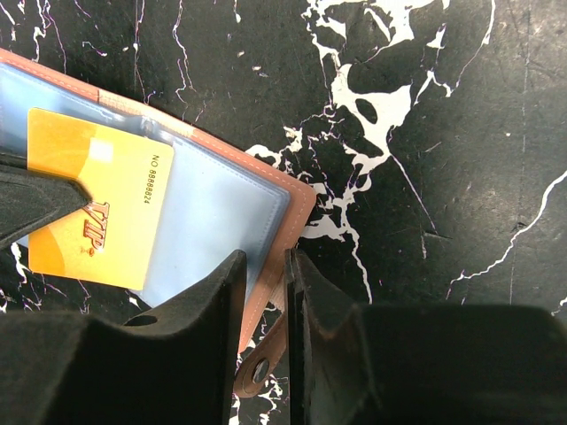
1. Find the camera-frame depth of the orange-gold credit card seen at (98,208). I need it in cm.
15.5 cm.
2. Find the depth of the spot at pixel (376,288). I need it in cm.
14.5 cm.
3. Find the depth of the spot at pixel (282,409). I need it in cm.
19.8 cm.
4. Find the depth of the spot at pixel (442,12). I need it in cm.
10.1 cm.
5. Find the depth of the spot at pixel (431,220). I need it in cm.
12.6 cm.
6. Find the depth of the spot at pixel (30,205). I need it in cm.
14.0 cm.
